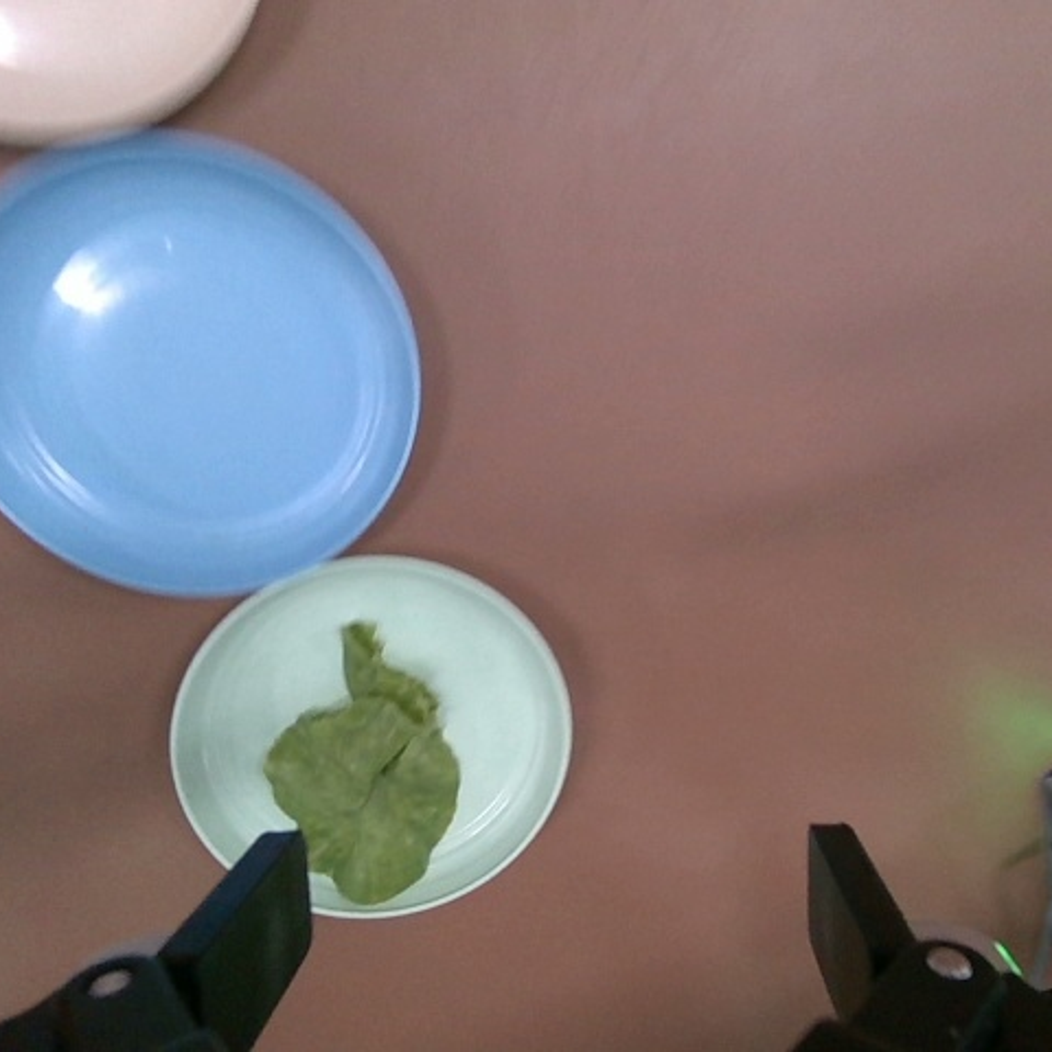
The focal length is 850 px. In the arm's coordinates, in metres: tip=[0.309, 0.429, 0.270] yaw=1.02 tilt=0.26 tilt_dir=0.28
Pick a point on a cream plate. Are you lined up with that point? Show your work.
Cream plate: pixel (266, 667)
Spot straight below the gripper: (481, 493)
Error right in the picture: about -0.110 m
Error up in the picture: about -0.077 m
Picture right, in the arm's axes = (cos(yaw), sin(yaw)) = (cos(1.02), sin(1.02)) = (0.523, 0.852)
Picture up, in the arm's axes = (-sin(yaw), cos(yaw)) = (-0.852, 0.523)
Move = error right * picture right + error up * picture up = -0.110 * (0.523, 0.852) + (-0.077) * (-0.852, 0.523) = (0.008, -0.134) m
New position = tip + move = (0.309, 0.429) + (0.008, -0.134) = (0.317, 0.295) m
Length of the move = sqrt(0.008^2 + (-0.134)^2) = 0.134 m
Lined up (within 0.02 m)? 0.134 >= 0.02, so no
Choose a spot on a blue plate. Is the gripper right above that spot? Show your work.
Blue plate: pixel (172, 356)
Spot straight below the gripper: (481, 493)
Error right in the picture: about -0.132 m
Error up in the picture: about 0.073 m
Picture right, in the arm's axes = (cos(yaw), sin(yaw)) = (cos(1.02), sin(1.02)) = (0.523, 0.852)
Picture up, in the arm's axes = (-sin(yaw), cos(yaw)) = (-0.852, 0.523)
Move = error right * picture right + error up * picture up = -0.132 * (0.523, 0.852) + 0.073 * (-0.852, 0.523) = (-0.131, -0.074) m
New position = tip + move = (0.309, 0.429) + (-0.131, -0.074) = (0.178, 0.355) m
Length of the move = sqrt((-0.131)^2 + (-0.074)^2) = 0.150 m
Lined up (within 0.02 m)? 0.150 >= 0.02, so no
